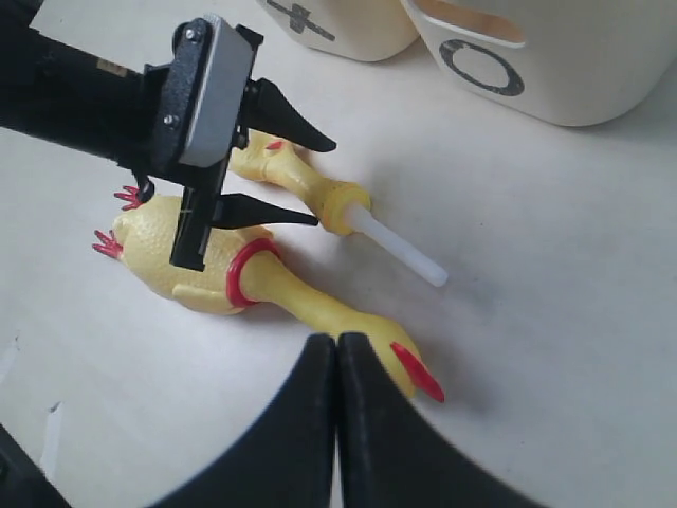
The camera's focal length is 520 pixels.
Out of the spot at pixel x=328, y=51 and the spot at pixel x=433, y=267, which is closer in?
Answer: the spot at pixel x=433, y=267
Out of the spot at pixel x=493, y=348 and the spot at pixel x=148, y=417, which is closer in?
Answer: the spot at pixel x=493, y=348
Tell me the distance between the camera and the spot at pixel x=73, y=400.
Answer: 47.3 centimetres
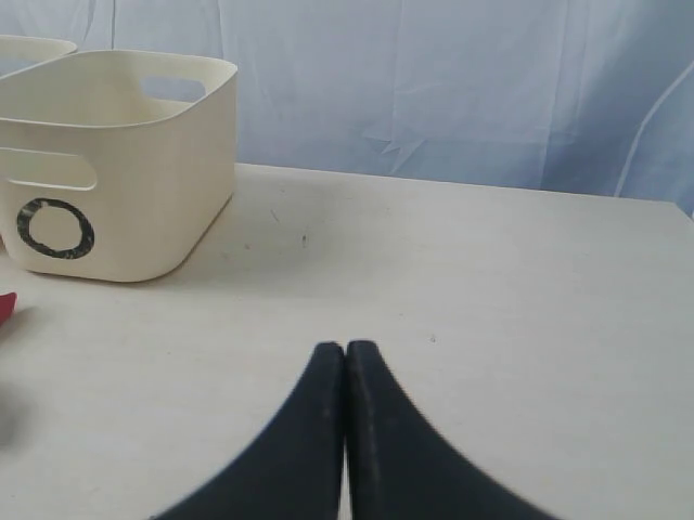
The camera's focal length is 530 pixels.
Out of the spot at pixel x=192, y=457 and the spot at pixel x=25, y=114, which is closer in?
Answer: the spot at pixel x=192, y=457
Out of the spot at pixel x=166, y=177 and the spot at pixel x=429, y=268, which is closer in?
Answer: the spot at pixel x=166, y=177
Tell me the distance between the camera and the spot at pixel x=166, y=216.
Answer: 44.4 centimetres
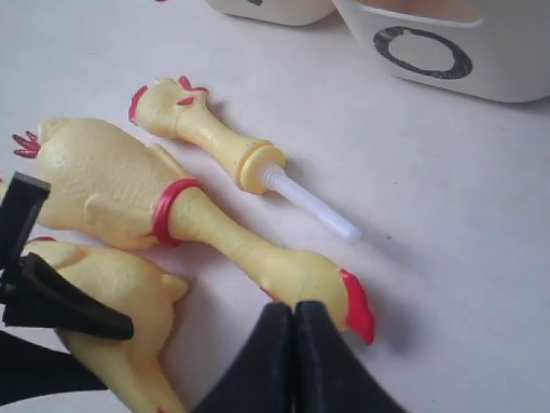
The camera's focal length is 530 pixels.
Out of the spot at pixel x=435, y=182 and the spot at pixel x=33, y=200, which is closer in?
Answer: the spot at pixel x=33, y=200
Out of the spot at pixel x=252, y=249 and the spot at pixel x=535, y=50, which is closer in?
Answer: the spot at pixel x=535, y=50
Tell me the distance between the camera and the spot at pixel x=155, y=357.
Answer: 35.5 centimetres
